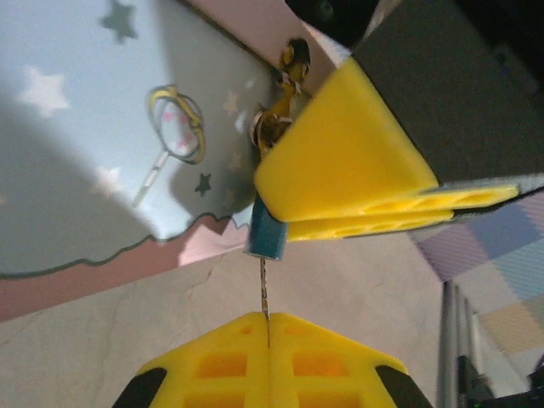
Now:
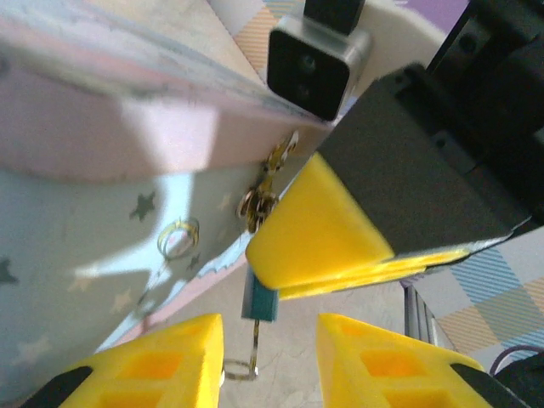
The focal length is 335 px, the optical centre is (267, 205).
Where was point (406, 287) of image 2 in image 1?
[445, 282]
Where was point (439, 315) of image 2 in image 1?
[481, 312]
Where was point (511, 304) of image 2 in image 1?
out of view
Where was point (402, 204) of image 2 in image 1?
moved
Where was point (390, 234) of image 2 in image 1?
moved
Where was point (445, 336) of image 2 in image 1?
[489, 334]
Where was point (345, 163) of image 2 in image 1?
moved
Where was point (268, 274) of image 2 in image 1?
moved
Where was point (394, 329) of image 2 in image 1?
[428, 323]
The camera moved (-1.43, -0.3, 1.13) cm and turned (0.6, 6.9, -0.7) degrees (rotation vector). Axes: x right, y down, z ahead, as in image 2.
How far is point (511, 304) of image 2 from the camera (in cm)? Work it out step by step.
Match in image 1: out of view, so can't triangulate
Depth ≈ 61.3 cm
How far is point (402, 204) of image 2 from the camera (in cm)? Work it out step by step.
Match in image 1: it moved, so can't triangulate
Depth ≈ 8.9 cm
